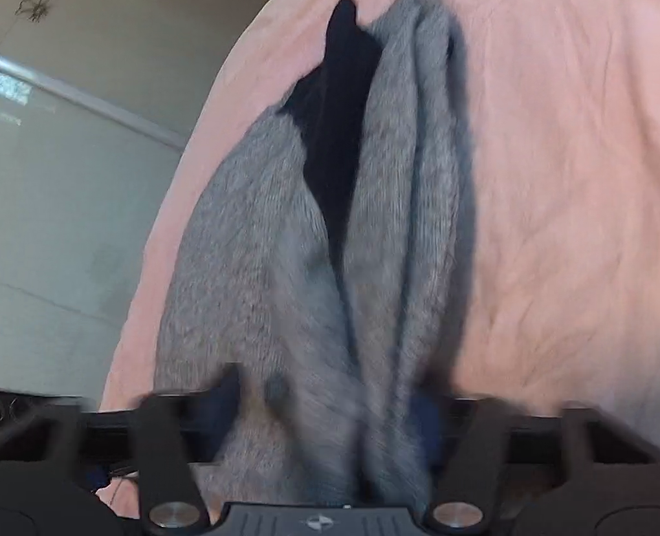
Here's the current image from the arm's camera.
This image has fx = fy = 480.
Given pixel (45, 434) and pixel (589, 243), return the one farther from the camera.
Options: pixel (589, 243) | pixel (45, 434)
pixel (589, 243)
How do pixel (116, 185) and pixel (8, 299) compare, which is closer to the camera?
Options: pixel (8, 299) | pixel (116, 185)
pixel (8, 299)
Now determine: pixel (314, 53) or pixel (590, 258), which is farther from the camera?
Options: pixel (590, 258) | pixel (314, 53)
pixel (314, 53)
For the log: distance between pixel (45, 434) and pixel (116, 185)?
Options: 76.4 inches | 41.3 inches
41.3 inches
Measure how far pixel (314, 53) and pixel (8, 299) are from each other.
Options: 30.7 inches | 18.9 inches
30.7 inches
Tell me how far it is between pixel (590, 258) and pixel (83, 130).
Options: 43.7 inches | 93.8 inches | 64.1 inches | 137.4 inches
43.7 inches
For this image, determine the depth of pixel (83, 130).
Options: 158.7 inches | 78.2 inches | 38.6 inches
38.6 inches
